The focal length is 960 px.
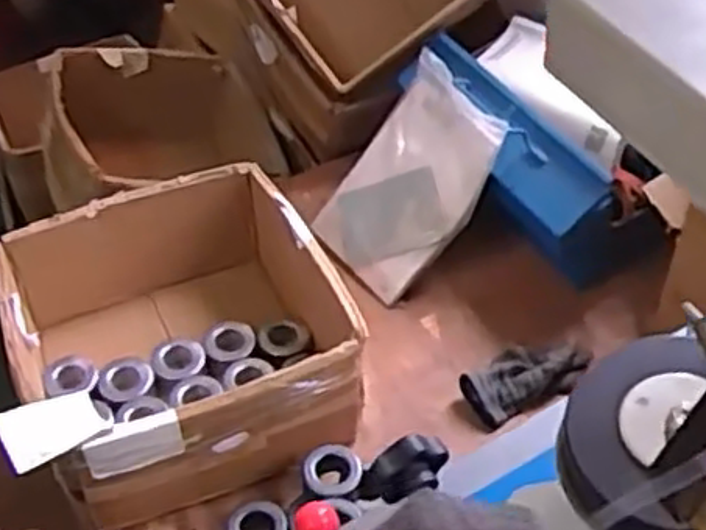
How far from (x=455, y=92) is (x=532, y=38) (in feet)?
0.638

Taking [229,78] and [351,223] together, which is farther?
[229,78]

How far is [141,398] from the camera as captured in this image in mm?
1065

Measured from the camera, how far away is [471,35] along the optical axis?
4.663ft

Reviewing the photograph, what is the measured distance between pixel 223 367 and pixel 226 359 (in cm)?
1.9

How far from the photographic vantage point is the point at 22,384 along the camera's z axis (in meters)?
0.938

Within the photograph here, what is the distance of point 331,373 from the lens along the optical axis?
960 mm

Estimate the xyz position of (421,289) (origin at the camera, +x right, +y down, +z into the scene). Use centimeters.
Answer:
(9.0, 3.2, 125.4)

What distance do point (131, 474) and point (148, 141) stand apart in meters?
0.884

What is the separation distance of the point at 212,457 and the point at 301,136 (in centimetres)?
64.4

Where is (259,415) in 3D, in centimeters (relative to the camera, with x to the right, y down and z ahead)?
(-9.2, 14.8, 93.9)

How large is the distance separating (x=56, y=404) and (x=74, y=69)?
796 millimetres

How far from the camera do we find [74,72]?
1532 mm

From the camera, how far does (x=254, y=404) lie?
925 millimetres

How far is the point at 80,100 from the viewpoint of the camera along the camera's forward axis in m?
1.579

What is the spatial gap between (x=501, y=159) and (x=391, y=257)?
0.184m

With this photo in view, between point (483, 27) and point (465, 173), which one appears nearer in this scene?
point (465, 173)

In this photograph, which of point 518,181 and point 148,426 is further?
point 518,181

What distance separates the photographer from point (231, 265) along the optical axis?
1221mm

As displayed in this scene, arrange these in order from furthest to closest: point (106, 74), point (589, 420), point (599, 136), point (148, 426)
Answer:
1. point (106, 74)
2. point (599, 136)
3. point (148, 426)
4. point (589, 420)

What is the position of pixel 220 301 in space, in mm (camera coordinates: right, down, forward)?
(-171, 47, 1227)

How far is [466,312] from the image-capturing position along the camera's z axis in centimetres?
122.4

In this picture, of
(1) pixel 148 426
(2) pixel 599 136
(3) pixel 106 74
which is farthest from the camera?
(3) pixel 106 74
